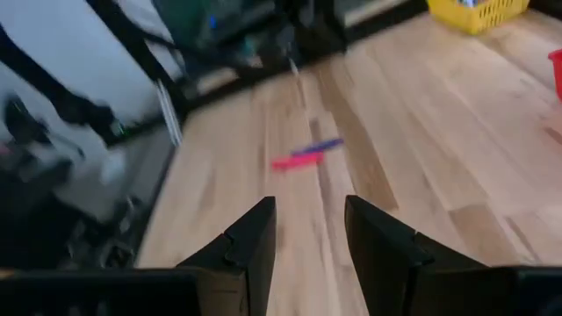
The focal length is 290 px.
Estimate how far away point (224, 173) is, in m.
0.517
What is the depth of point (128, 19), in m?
0.597
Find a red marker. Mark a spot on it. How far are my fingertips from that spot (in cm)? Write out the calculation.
Where the fingertips would meet: at (313, 206), depth ~ 10.9 cm
Red marker: at (287, 162), depth ~ 45.8 cm
Forward = object depth - fingertip depth = 45.8 - 10.9 = 34.9 cm
Right of the fingertips ~ -0.8 cm
Down from the fingertips ~ -1.1 cm
Total distance = sqrt(forward**2 + right**2 + down**2) = sqrt(34.9**2 + (-0.8)**2 + (-1.1)**2) = 34.9 cm
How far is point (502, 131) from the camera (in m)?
0.341
